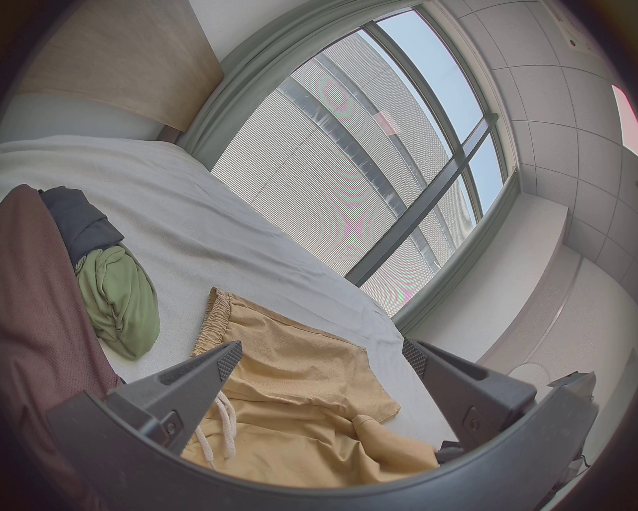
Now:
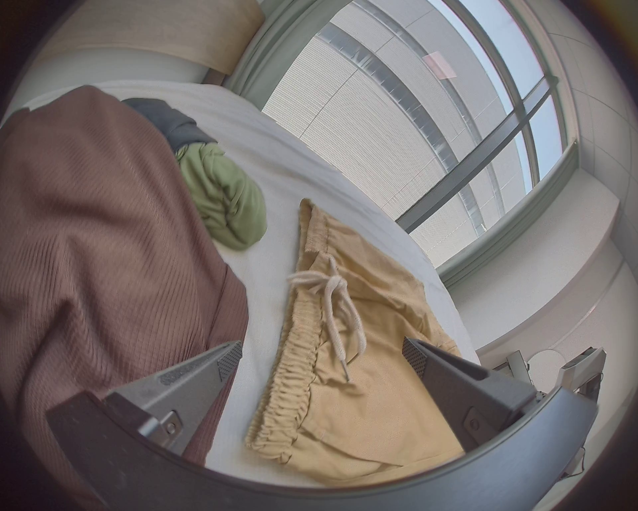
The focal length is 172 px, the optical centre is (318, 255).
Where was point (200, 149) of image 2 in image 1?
[96, 259]
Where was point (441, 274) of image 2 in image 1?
[397, 322]
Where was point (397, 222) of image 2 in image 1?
[347, 276]
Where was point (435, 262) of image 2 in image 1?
[391, 309]
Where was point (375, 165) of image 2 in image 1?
[323, 222]
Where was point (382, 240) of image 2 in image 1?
[319, 309]
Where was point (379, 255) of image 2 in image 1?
[297, 342]
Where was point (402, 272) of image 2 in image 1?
[333, 349]
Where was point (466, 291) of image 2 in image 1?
[428, 330]
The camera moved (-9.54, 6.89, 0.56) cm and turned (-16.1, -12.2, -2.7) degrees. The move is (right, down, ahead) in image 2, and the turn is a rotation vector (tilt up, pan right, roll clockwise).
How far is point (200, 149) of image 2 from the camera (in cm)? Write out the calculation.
Match in image 1: (96, 259)
Lens distortion: too large to triangulate
Depth by eye ~ 13.9 cm
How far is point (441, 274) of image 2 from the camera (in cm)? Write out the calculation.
Match in image 1: (397, 322)
Lens distortion: too large to triangulate
Depth by eye ~ 156.2 cm
